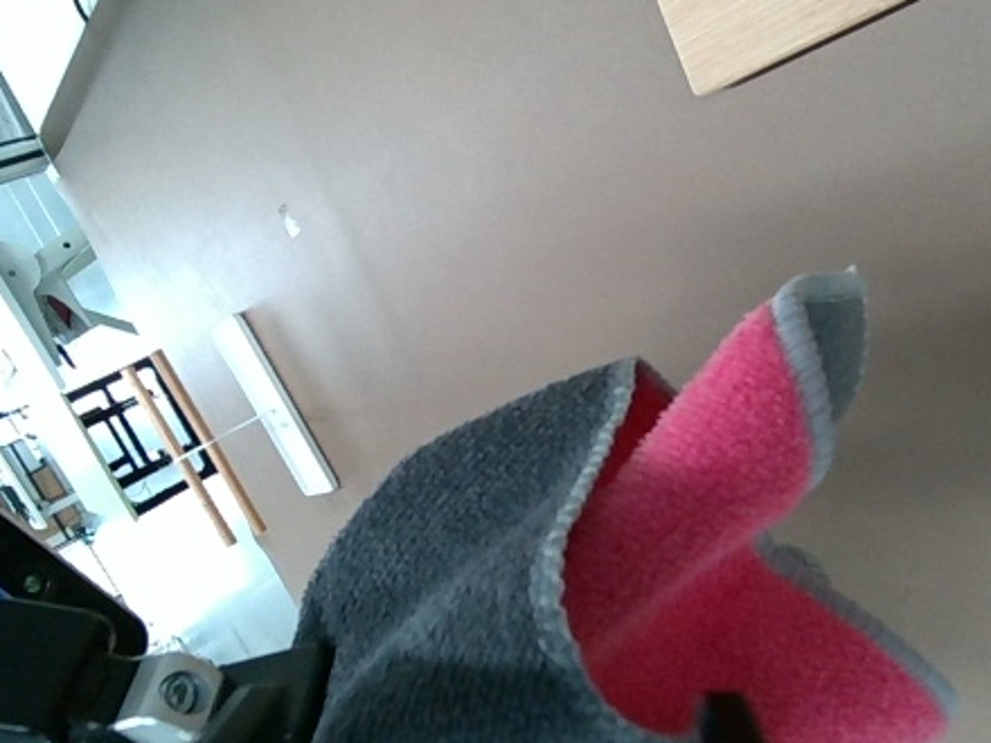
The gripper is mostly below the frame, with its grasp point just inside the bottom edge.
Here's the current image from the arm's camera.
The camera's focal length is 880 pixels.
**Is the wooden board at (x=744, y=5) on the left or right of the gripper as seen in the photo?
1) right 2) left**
1)

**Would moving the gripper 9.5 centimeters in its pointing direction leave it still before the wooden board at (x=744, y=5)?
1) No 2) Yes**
2)

